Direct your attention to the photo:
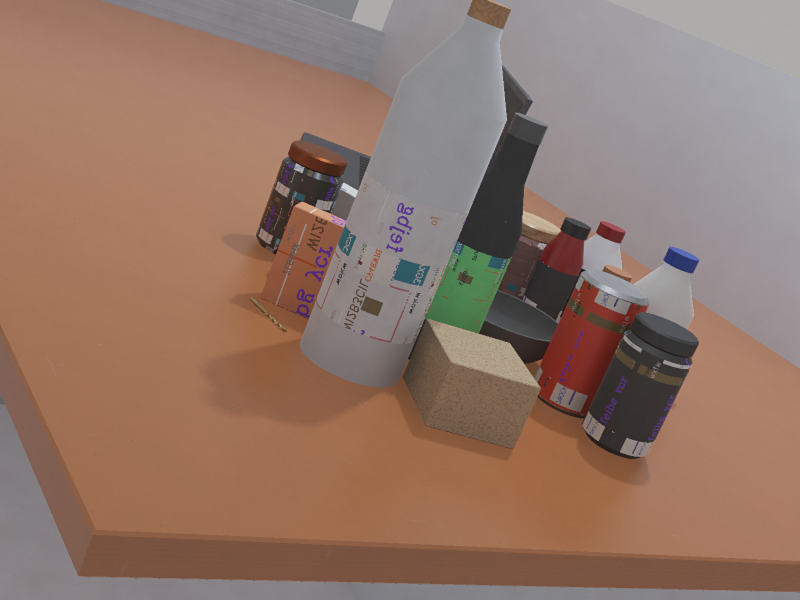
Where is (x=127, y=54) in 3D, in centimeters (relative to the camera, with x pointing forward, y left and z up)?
(188.6, 42.2, 38.0)

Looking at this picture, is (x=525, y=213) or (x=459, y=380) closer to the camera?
(x=459, y=380)

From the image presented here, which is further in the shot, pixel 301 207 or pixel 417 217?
pixel 301 207

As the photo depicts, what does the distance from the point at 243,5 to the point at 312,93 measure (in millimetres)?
335

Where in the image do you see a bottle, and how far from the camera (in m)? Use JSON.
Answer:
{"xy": [558, 269], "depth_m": 1.267}

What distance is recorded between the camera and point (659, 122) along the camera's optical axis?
6.222ft

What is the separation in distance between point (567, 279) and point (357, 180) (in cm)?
43.1

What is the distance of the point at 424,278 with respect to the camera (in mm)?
952

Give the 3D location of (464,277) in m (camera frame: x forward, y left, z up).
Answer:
(1.036, -0.055, 0.019)

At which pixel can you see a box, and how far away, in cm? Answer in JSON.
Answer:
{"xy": [470, 384], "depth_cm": 93.4}

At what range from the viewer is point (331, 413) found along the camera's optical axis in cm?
89.5

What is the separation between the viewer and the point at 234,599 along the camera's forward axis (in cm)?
221.0

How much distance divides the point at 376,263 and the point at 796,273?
0.897 meters

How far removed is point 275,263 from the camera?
3.478 ft

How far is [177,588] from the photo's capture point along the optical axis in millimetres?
2174

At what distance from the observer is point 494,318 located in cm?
122.4

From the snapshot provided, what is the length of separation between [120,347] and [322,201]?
374 mm

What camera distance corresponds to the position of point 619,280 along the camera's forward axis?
1100 millimetres

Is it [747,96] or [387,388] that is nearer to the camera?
[387,388]
